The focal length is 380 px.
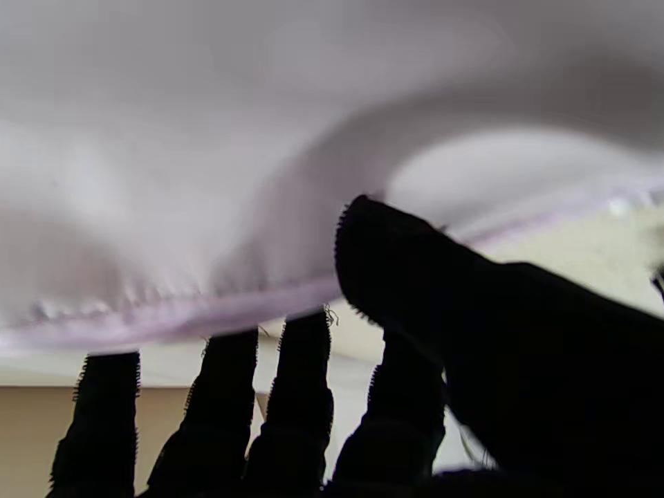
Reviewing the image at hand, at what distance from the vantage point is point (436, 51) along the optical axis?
9.8 centimetres

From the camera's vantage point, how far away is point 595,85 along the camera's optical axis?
0.367 ft

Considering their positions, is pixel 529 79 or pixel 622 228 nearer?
pixel 529 79

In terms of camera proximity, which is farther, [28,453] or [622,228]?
[28,453]

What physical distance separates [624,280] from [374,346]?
1.034 feet

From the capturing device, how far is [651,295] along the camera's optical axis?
26.2 cm

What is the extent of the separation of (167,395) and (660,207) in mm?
379

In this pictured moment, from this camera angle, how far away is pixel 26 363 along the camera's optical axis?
24.1 centimetres

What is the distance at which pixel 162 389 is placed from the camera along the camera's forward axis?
35.0 centimetres

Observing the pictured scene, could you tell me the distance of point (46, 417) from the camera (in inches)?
10.46

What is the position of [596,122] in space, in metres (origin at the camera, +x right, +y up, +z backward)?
(0.079, 0.038, -0.124)

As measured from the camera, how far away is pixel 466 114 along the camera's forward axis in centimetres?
11.6

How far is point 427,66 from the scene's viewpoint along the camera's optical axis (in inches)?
3.96

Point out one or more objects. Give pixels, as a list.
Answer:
- pink cloth [133,172]

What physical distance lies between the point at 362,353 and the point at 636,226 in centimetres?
43.3

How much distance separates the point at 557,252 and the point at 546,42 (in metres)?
0.135

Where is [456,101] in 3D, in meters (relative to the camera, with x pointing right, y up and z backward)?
(0.034, 0.042, -0.111)

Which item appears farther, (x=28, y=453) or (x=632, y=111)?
(x=28, y=453)
